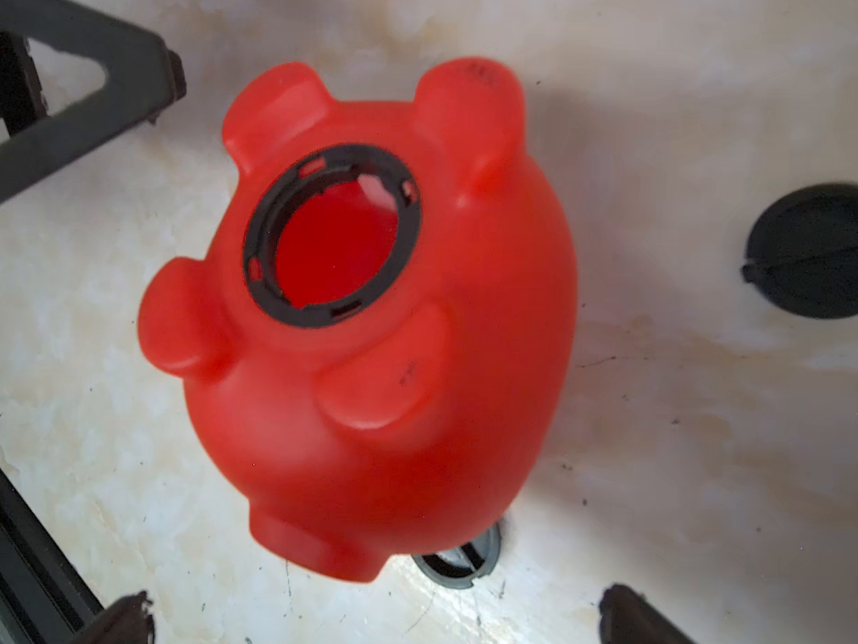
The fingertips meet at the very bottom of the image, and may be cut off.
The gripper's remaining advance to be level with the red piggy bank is 1.9 cm.
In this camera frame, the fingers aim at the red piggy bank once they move up.
